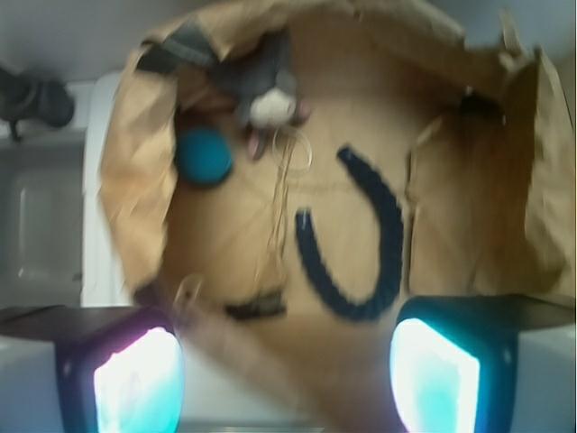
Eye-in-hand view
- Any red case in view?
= No
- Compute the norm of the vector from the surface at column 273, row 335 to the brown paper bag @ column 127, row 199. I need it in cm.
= 15.0
